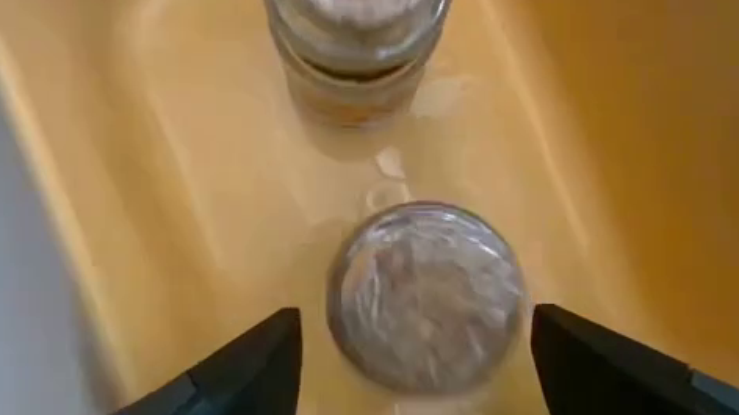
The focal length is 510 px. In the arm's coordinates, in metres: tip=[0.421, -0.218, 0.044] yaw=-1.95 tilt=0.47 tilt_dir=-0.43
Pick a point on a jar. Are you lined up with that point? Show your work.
Jar: pixel (357, 14)
Where the gripper would land: (416, 333)
Gap right in the image ~ -0.013 m
Gap up in the image ~ 0.058 m
Image right, in the arm's axes = (cos(yaw), sin(yaw)) = (cos(-1.95), sin(-1.95)) = (-0.370, -0.929)
Image up, in the arm's axes = (-sin(yaw), cos(yaw)) = (0.929, -0.370)
Move = gap right * image right + gap up * image up = -0.013 * (-0.370, -0.929) + 0.058 * (0.929, -0.370) = (0.059, -0.009) m
New position = tip + move = (0.421, -0.218) + (0.059, -0.009) = (0.480, -0.227) m
Distance to move = sqrt(0.059**2 + (-0.009)**2) = 0.060 m
Lined up (within 0.02 m)? 0.060 >= 0.02, so no
